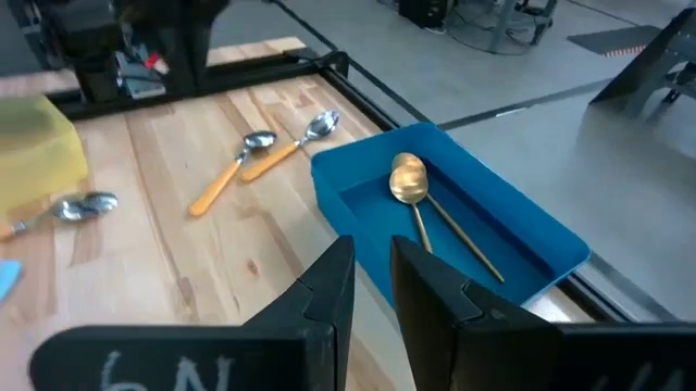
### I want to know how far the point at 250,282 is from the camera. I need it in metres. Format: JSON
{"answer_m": 0.359}

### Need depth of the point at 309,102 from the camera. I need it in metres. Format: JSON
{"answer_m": 0.620}

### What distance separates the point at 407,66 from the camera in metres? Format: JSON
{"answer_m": 2.740}

